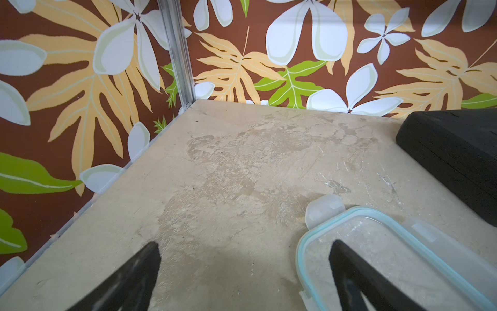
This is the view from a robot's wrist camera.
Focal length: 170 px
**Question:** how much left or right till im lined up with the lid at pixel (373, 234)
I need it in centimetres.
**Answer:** That's 15.9 centimeters right.

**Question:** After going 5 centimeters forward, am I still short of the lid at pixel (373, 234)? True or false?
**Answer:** true

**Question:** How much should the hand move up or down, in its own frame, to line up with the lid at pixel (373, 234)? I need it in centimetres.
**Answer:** You'd move 9.6 centimeters down.

